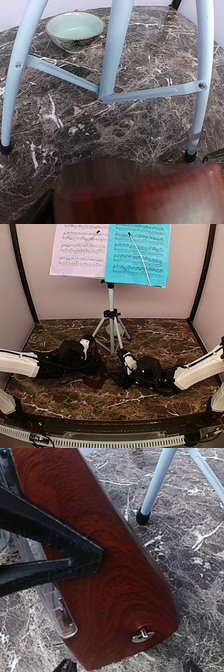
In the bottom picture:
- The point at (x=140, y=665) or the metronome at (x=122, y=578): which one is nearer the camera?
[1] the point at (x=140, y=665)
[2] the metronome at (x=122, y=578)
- 2
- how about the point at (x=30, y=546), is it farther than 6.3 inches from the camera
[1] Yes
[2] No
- 2
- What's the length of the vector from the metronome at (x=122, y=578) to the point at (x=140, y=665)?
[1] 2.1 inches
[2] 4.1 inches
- 2
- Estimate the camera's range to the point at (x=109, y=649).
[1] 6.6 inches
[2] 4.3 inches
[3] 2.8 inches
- 1
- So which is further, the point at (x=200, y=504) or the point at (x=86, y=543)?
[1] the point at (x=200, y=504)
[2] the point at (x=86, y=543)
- 1
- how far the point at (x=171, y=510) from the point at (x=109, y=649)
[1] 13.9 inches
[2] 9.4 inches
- 2
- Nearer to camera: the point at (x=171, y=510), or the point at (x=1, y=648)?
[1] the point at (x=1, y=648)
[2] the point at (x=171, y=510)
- 1
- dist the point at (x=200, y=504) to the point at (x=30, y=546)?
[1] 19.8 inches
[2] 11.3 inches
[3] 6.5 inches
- 2
